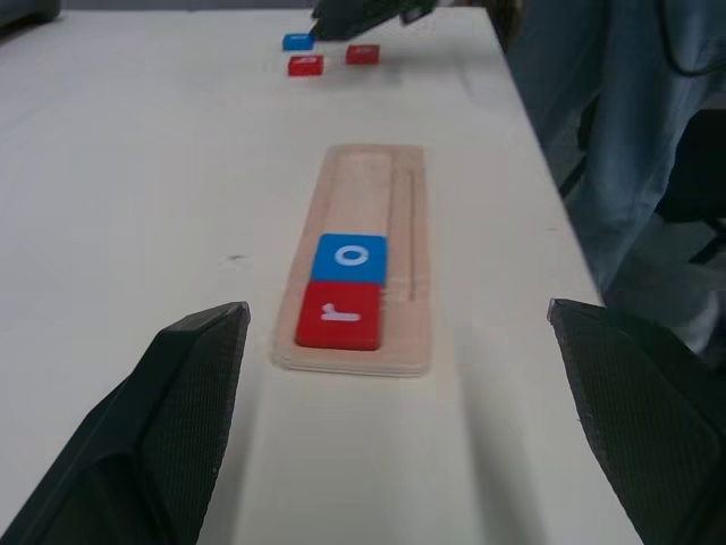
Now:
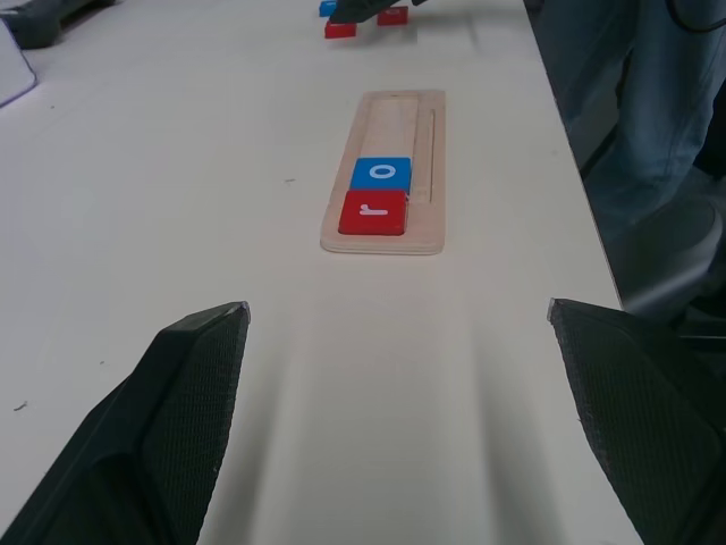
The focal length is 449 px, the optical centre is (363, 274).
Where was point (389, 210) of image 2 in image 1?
[360, 314]
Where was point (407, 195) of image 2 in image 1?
[383, 290]
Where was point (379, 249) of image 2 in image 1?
[347, 368]
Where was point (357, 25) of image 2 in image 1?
[326, 61]
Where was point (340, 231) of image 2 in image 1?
[298, 341]
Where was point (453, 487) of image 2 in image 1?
out of view
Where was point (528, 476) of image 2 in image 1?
out of view
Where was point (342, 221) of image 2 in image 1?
[300, 327]
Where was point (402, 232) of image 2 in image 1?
[377, 346]
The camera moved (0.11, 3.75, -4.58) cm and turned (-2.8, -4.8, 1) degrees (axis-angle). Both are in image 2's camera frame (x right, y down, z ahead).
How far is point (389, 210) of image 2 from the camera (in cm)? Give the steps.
Same point in image 1: (360, 314)
Lens distortion: small
With the camera's turn undone = (360, 314) rotated by (2.8, 4.8, -1) degrees = (398, 292)
Disparity in y = 292 - 210 = 82 px
Pixels from centre = 292 - 274 = 18 px
Depth = (focal length * move down - pixels from centre * move ahead) / disparity = (449 * 3.75 - 18 * (-4.58)) / 82 = (1683.75 - (-82.44)) / 82 = 1766.19 / 82 = 21.5 cm
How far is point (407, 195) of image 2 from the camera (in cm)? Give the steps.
Same point in image 1: (383, 290)
Lens distortion: small
With the camera's turn undone = (383, 290) rotated by (2.8, 4.8, -1) degrees = (421, 267)
Disparity in y = 267 - 195 = 72 px
Pixels from centre = 267 - 274 = -7 px
Depth = (focal length * move down - pixels from centre * move ahead) / disparity = (449 * 3.75 - (-7) * (-4.58)) / 72 = (1683.75 - 32.06) / 72 = 1651.69 / 72 = 22.9 cm
